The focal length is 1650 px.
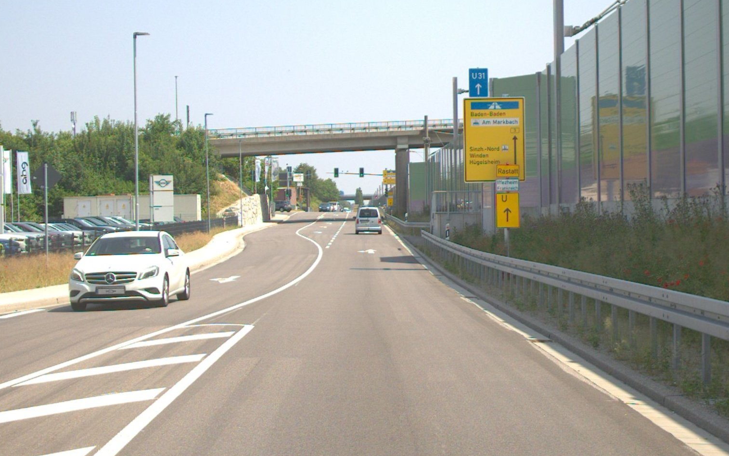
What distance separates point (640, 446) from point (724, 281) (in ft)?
37.4

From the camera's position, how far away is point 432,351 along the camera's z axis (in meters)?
19.1

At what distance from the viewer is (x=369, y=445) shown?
10810 millimetres

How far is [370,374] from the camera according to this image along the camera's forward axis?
16.1 m

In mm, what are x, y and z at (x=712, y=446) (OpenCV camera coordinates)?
(2347, 1463, 11092)

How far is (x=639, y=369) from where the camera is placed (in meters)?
16.3

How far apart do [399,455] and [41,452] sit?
2256 mm

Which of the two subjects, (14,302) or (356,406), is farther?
(14,302)

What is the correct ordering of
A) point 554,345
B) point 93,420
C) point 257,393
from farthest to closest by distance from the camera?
point 554,345 → point 257,393 → point 93,420

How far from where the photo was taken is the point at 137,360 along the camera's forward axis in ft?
59.4

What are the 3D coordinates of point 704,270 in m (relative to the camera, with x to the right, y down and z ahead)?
(4.73, 0.59, 22.89)

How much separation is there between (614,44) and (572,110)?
8.67 m

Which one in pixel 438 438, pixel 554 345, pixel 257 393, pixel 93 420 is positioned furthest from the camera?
pixel 554 345

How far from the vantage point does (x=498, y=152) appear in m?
51.0

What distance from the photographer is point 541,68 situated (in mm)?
50775

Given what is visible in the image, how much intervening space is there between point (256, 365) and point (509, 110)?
34.7 m

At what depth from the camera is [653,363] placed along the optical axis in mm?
16277

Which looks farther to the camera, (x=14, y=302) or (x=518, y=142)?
(x=518, y=142)

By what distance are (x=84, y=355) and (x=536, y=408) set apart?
7514mm

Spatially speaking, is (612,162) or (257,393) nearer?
(257,393)

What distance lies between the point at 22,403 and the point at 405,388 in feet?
11.0

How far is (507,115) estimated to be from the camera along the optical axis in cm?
5100

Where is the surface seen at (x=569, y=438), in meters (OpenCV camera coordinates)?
(1.40, 1.43, 11.29)
